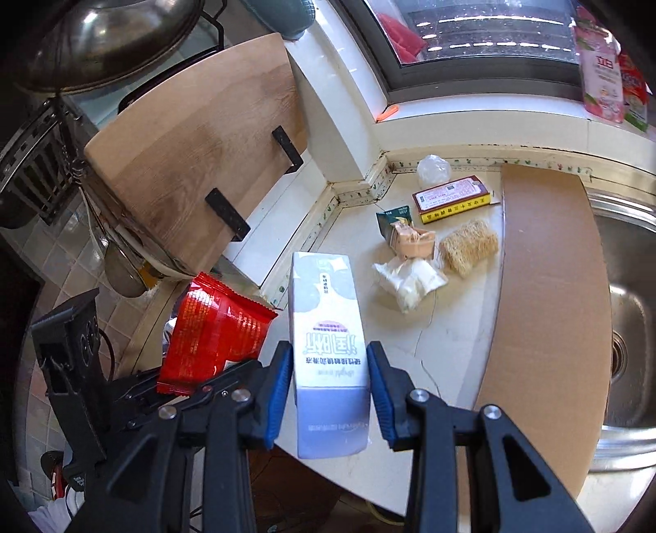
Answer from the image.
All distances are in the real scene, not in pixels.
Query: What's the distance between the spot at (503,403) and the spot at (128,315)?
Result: about 90.3 centimeters
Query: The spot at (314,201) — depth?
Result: about 48.3 centimeters
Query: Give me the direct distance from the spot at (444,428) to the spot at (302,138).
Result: about 44.6 centimeters
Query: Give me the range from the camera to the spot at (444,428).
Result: about 6.1 centimeters
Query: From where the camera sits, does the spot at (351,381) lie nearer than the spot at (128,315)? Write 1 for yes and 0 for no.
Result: 1
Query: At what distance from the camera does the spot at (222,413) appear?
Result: about 6.8 centimeters
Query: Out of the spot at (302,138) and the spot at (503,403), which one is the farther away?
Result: the spot at (302,138)
